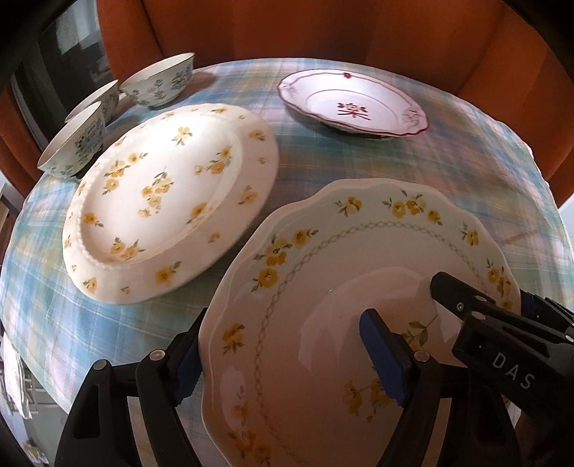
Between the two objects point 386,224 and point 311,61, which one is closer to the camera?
point 386,224

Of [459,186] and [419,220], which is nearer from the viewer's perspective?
[419,220]

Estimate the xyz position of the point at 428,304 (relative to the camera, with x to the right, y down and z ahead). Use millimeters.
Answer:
(93, 36, 123)

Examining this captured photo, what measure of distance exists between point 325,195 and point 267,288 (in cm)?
5.9

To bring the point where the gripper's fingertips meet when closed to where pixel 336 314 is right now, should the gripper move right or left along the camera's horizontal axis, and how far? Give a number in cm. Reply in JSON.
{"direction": "right", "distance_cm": 2.8}

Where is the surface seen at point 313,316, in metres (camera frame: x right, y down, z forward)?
(0.014, 0.037, 0.119)

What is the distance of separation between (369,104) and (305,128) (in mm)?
107

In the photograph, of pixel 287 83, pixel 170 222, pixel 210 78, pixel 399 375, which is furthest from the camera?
pixel 210 78

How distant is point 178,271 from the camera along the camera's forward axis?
10.0cm

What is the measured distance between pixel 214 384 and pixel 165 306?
0.074 m

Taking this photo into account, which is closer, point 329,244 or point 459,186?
point 329,244

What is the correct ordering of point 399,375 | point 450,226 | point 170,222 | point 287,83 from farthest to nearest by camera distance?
point 287,83 > point 170,222 > point 450,226 > point 399,375

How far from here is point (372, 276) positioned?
5.11 inches

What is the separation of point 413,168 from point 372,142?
51 millimetres

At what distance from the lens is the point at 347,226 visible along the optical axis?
128 mm

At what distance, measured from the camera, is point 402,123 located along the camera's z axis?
7.84 inches

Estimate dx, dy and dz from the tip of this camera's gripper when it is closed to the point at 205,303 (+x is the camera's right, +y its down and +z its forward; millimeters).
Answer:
(-53, -1, 1)

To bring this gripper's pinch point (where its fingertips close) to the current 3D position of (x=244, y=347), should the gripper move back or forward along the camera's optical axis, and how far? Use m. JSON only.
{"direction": "back", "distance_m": 0.031}

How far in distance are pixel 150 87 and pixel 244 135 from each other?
201 mm

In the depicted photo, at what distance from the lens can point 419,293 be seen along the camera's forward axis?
0.413ft

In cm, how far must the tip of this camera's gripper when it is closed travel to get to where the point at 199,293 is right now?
5.9

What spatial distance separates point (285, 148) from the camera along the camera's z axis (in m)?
0.193

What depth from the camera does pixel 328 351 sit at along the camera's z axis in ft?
0.379

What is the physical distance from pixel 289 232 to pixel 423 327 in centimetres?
10.6

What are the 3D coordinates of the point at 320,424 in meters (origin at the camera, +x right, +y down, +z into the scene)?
(0.018, 0.099, 0.097)

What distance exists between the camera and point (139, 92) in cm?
18.8

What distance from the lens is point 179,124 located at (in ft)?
0.575
